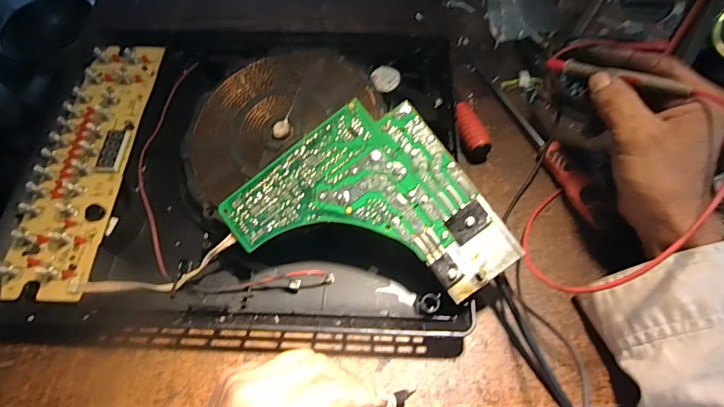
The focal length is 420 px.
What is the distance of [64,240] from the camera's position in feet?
1.10

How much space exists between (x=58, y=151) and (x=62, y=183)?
0.04 meters

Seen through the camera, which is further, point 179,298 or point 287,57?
point 287,57

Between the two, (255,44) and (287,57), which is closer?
(287,57)

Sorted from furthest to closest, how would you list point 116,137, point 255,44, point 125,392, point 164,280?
point 255,44 > point 116,137 > point 164,280 > point 125,392

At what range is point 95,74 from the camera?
416 millimetres

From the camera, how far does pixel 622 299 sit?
0.29 metres

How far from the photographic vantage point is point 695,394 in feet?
0.84

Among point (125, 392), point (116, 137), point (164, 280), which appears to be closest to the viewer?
point (125, 392)

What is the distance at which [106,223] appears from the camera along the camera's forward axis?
13.75 inches

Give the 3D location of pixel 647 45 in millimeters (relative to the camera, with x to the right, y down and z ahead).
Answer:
(263, -146, 385)

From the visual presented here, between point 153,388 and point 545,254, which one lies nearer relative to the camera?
point 153,388

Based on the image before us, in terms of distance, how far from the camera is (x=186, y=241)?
1.171 ft

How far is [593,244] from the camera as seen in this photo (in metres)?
0.36

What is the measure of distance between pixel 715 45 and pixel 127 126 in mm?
549

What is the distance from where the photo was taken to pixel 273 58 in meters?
0.40

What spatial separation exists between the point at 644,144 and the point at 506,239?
0.11m

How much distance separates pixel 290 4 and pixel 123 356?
413mm

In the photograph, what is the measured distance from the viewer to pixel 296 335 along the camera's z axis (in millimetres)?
327

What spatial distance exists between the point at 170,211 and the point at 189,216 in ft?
0.07

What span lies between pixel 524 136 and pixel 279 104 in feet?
0.78

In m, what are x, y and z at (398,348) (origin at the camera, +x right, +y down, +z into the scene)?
(0.028, 0.112, 0.323)

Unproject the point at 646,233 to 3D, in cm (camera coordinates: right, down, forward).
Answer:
(20.5, 2.1, 30.2)
